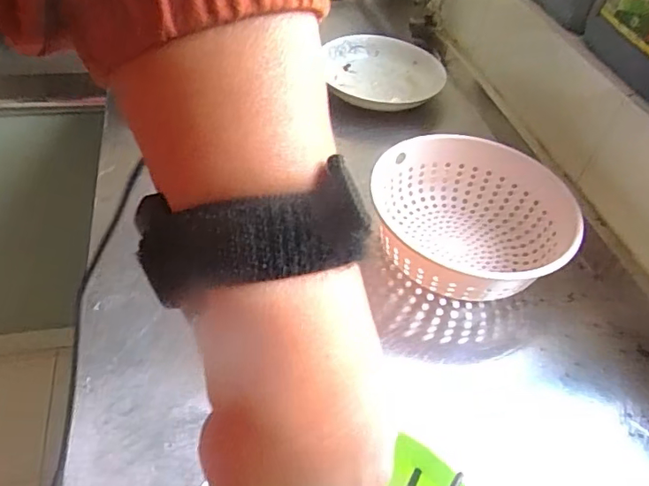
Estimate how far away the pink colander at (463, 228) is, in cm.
55.8
